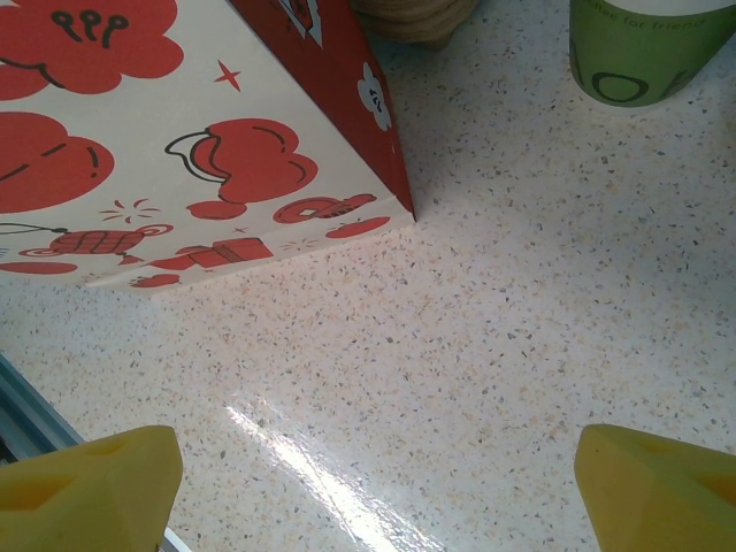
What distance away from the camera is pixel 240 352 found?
1.000 ft

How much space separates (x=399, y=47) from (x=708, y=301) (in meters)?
0.241

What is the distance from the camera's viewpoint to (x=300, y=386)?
0.945 ft

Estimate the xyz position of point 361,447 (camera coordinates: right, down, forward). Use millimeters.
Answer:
(-5, 101, 270)

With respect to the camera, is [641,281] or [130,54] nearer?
[130,54]

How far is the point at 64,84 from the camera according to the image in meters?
0.115

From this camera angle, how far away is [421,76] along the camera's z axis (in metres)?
0.297

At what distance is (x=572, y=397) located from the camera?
241 millimetres

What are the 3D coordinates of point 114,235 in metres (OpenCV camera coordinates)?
(-0.119, -0.021, 0.209)

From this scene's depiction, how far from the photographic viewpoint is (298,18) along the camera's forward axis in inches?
6.12

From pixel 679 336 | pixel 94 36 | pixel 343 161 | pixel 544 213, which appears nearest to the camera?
pixel 94 36

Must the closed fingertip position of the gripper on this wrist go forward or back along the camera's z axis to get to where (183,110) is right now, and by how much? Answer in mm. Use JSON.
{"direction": "forward", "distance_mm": 41}

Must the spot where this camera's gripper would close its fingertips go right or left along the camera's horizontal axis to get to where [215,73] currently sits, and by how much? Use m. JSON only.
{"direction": "left", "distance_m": 0.043}

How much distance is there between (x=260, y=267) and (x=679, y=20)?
0.836 ft

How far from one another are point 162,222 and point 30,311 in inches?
9.94

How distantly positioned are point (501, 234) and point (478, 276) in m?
0.029

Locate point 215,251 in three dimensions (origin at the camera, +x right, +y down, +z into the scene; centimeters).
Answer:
(-8.9, -1.7, 26.1)

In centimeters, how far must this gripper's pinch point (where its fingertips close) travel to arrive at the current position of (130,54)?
11.0

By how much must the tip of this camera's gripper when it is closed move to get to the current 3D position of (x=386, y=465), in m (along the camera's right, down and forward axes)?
(0.009, 0.074, 0.171)

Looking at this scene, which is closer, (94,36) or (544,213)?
(94,36)

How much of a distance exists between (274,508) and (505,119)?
0.282 meters

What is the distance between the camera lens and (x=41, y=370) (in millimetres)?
356

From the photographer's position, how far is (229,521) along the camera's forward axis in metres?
0.288

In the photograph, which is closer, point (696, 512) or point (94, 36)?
point (696, 512)

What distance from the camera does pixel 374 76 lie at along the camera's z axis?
248mm

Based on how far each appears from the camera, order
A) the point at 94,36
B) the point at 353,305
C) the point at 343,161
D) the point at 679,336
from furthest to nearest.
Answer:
1. the point at 353,305
2. the point at 679,336
3. the point at 343,161
4. the point at 94,36

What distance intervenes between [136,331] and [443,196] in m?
0.244
